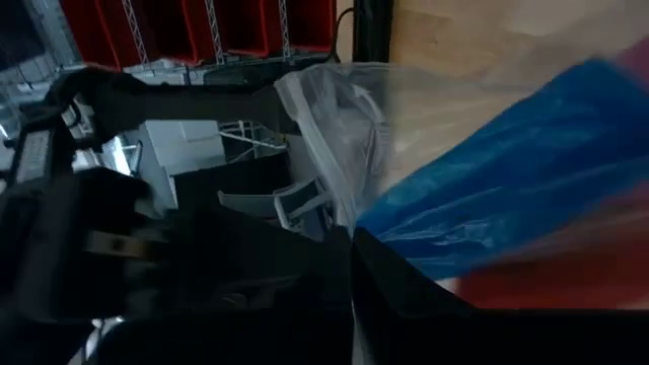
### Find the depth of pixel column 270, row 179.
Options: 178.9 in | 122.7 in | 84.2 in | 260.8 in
178.9 in

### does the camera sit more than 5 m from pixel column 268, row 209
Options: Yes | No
No

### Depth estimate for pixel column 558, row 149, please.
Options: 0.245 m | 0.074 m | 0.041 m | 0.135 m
0.135 m

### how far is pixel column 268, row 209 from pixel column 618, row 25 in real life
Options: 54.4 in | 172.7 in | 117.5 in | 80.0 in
80.0 in

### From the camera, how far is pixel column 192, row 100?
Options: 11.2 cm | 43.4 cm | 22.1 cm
43.4 cm

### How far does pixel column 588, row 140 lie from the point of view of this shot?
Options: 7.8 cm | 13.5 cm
13.5 cm

